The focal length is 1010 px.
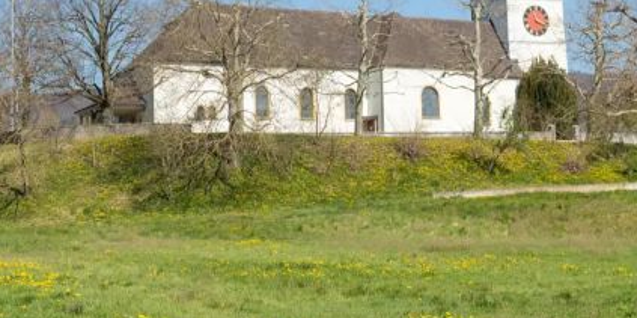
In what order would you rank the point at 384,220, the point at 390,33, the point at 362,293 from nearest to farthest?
the point at 362,293
the point at 384,220
the point at 390,33

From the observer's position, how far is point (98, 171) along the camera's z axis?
173 ft

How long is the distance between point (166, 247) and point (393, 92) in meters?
42.9

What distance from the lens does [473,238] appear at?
106ft

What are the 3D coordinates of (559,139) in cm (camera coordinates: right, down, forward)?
(1612, -130, 6666)

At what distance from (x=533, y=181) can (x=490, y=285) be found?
3585 centimetres

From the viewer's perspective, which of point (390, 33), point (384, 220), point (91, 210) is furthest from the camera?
point (390, 33)

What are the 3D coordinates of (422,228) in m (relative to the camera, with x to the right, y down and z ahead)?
(3.66, 2.43, 35.47)

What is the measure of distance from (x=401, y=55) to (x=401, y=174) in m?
20.4

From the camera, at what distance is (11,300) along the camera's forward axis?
16504 mm

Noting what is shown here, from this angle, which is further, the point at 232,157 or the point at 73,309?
the point at 232,157

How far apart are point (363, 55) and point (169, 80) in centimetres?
1205

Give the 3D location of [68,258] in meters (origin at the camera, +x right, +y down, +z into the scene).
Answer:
(-6.40, 2.54, 26.77)

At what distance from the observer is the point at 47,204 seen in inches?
1915

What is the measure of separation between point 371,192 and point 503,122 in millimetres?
20519

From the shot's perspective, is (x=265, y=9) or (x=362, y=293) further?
(x=265, y=9)

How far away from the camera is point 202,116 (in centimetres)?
5919

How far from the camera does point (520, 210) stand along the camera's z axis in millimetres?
37114

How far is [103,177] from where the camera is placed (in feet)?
171

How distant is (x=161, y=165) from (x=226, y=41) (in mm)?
7037

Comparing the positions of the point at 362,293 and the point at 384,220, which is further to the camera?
the point at 384,220

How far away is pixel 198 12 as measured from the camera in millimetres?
53089

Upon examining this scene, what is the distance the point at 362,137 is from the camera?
2264 inches
